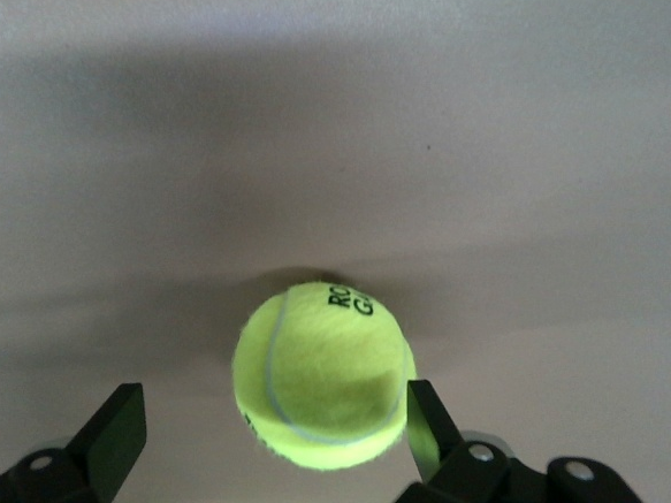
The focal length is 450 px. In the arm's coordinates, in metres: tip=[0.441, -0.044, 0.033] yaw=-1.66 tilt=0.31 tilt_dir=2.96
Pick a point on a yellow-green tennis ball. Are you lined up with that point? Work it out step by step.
Yellow-green tennis ball: at (323, 365)
Going straight down, the gripper lands at: (276, 390)
Offset right in the picture: about 0.017 m
Offset up in the picture: about 0.020 m
Picture right, in the arm's axes = (cos(yaw), sin(yaw)) = (cos(-1.66), sin(-1.66)) = (-0.089, -0.996)
Picture up, in the arm's axes = (-sin(yaw), cos(yaw)) = (0.996, -0.089)
Move = offset right * picture right + offset up * picture up = 0.017 * (-0.089, -0.996) + 0.020 * (0.996, -0.089) = (0.018, -0.019) m
New position = tip + move = (0.441, -0.044) + (0.018, -0.019) = (0.459, -0.063) m
Distance to move = sqrt(0.018^2 + (-0.019)^2) = 0.026 m
Lined up (within 0.02 m)? 0.026 >= 0.02, so no
